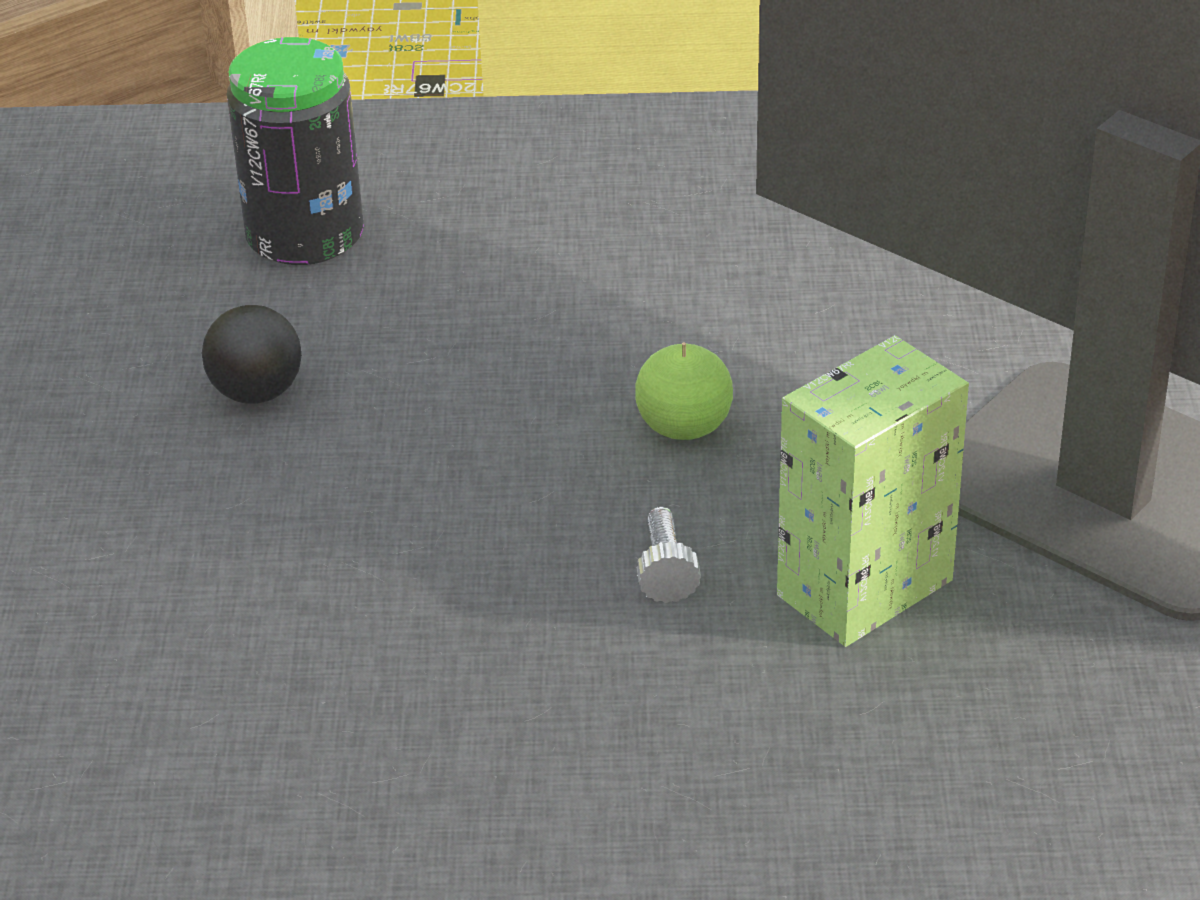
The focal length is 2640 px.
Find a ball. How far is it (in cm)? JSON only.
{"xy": [251, 354], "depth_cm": 174.8}
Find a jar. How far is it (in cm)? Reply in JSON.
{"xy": [295, 150], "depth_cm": 184.7}
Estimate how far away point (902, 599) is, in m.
1.612
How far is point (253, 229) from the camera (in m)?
1.907
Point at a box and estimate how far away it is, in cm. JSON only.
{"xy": [870, 488], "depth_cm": 152.8}
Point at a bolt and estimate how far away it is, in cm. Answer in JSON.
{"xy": [667, 562], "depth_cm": 161.0}
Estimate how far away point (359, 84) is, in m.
3.601
